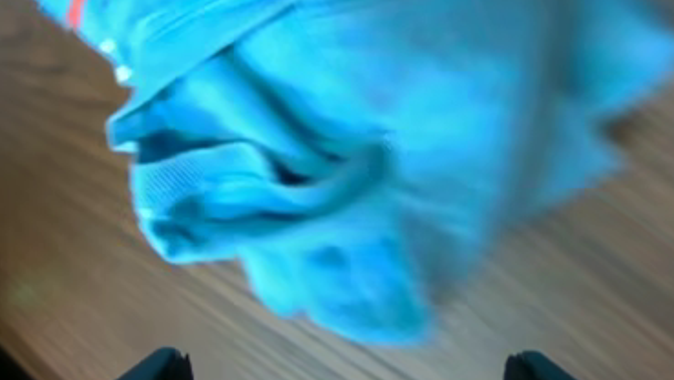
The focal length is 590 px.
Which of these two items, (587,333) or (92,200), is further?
(92,200)

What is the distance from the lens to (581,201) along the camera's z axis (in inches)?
8.27

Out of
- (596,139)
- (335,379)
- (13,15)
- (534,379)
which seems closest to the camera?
(534,379)

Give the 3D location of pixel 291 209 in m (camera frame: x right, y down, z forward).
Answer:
(-0.016, 0.007, 0.214)

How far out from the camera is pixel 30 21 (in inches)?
11.80

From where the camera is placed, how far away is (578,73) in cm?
18.0

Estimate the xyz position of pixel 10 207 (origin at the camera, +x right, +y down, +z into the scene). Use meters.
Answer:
(-0.190, 0.010, 0.347)

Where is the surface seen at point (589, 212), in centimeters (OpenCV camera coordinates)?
(9.0, 0.8, 21.0)

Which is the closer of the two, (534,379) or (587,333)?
(534,379)

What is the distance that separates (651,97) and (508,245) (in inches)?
2.86

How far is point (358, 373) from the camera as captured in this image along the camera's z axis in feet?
0.896

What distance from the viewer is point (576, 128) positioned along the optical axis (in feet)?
0.622

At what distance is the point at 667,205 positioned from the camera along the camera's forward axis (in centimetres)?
19.9

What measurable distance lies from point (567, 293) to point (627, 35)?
0.319 ft

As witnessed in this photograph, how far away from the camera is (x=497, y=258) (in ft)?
0.754

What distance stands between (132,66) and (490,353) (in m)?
0.180

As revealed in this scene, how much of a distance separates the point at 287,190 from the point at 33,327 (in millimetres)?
248

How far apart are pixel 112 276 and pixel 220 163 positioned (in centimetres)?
15.0

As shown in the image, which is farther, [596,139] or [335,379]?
[335,379]

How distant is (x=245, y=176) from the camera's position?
213 millimetres

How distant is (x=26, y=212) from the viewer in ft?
1.124

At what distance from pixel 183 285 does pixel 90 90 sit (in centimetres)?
10.9

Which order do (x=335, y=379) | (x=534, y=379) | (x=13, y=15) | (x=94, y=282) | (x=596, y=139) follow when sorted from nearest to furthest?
(x=534, y=379) → (x=596, y=139) → (x=335, y=379) → (x=13, y=15) → (x=94, y=282)
